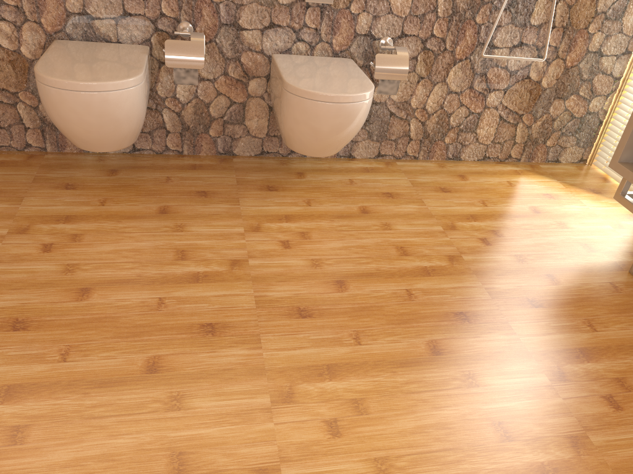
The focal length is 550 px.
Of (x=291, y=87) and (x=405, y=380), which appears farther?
(x=291, y=87)

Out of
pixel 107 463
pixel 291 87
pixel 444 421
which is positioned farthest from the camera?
pixel 291 87

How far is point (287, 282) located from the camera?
188 centimetres

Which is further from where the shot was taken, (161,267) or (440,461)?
(161,267)

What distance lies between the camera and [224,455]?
1.30 m

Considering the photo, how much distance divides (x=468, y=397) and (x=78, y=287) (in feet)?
4.04

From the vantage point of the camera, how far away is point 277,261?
77.7 inches

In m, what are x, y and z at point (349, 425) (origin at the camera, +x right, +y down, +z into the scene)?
(0.09, 0.49, 1.41)

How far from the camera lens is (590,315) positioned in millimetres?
1919

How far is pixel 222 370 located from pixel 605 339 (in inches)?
49.4

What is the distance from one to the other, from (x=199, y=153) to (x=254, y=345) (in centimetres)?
127

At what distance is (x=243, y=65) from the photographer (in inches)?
94.8

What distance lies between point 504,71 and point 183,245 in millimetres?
1758

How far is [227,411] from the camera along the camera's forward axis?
1.40m

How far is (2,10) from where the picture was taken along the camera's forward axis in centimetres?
212

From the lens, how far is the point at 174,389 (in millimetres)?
1443

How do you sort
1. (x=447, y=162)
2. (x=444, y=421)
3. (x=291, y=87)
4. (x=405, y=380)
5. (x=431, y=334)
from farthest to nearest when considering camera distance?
(x=447, y=162) → (x=291, y=87) → (x=431, y=334) → (x=405, y=380) → (x=444, y=421)

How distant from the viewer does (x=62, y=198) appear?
217 cm

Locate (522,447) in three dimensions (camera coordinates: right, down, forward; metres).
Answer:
(0.53, 0.54, 1.41)

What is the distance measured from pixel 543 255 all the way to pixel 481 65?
99cm

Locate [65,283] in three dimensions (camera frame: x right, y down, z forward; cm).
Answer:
(-80, 15, 175)

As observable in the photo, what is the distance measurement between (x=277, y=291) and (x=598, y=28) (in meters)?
2.06

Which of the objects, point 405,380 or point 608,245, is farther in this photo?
point 608,245
